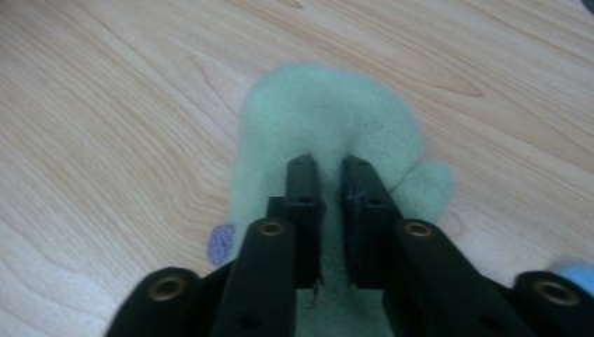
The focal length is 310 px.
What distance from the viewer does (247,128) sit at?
0.12m

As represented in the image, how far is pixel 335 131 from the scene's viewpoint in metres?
0.11

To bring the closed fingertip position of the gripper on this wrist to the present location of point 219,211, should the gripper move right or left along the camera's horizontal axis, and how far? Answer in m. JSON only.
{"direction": "left", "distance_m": 0.038}

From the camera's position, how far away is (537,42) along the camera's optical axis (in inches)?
5.99

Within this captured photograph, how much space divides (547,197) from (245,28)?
15.3cm

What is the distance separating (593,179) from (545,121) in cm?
2.9

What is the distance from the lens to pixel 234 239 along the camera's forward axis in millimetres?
106

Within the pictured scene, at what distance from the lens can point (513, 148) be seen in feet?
0.42

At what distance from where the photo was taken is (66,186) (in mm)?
120

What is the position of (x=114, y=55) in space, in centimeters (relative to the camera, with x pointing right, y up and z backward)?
(-8.7, 5.4, -14.5)

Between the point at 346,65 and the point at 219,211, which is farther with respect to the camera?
the point at 346,65

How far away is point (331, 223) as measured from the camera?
0.09 meters

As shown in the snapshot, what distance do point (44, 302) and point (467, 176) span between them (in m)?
0.16

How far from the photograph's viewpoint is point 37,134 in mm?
128

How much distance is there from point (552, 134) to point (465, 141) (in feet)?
0.13

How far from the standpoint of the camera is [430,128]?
0.13 m

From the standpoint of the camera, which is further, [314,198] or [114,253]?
[114,253]

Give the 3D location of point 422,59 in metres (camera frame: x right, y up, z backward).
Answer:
(0.061, 0.052, -0.147)

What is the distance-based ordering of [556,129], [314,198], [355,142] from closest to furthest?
[314,198] → [355,142] → [556,129]

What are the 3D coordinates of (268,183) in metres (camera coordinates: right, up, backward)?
(-0.009, -0.005, -0.101)

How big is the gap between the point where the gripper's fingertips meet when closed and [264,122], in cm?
3.1

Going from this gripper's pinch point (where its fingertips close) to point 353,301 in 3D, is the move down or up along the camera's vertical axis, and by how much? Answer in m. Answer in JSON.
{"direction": "down", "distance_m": 0.029}

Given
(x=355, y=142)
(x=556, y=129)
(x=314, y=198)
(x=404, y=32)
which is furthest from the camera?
(x=404, y=32)

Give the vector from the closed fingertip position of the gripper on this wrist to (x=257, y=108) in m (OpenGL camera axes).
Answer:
(-0.025, 0.031, -0.012)

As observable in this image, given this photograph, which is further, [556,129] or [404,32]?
[404,32]

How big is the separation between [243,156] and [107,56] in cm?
8.9
